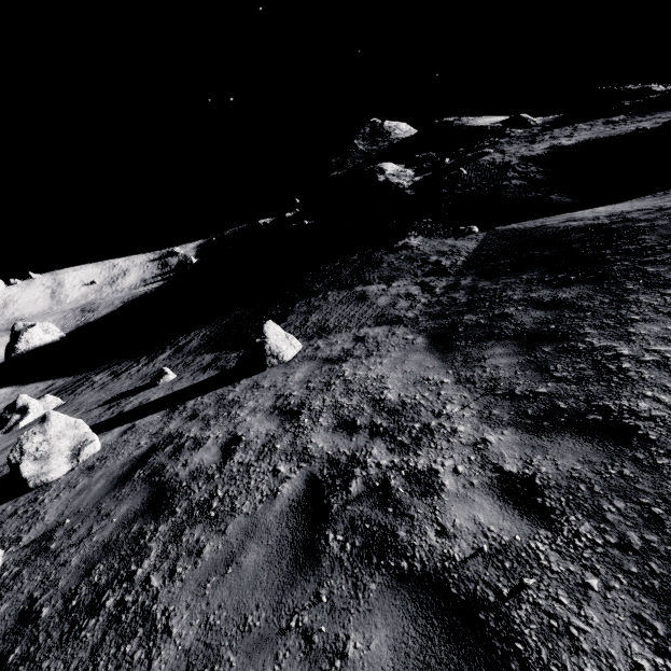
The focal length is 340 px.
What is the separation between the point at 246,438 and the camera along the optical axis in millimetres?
5477

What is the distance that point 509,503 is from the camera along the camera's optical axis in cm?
284

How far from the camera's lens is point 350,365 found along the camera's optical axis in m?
6.95

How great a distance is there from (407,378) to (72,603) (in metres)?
4.77

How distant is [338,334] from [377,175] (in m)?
24.3

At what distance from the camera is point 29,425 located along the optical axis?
41.7 feet

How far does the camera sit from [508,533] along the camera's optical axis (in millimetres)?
2606

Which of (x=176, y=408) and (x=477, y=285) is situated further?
(x=477, y=285)

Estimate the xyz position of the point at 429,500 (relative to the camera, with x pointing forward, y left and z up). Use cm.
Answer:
(314, -85, -150)

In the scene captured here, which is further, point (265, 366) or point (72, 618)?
point (265, 366)

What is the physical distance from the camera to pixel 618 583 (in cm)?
209

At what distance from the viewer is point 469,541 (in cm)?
265

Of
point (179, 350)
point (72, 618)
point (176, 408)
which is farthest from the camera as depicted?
point (179, 350)

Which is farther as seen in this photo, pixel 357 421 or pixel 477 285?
pixel 477 285

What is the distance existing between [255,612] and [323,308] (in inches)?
418

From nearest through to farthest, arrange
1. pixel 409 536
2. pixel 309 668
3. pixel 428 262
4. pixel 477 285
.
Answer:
pixel 309 668, pixel 409 536, pixel 477 285, pixel 428 262

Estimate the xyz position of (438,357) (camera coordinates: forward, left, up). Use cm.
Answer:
(595, -179, -37)

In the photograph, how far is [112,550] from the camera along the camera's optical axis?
4061mm

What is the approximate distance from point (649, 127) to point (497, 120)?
19487 millimetres

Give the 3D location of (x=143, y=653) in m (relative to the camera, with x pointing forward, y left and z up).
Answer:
(2.75, 1.51, -2.51)

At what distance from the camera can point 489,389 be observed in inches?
176

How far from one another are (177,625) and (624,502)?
3619 millimetres

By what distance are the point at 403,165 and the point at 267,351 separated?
2869 centimetres
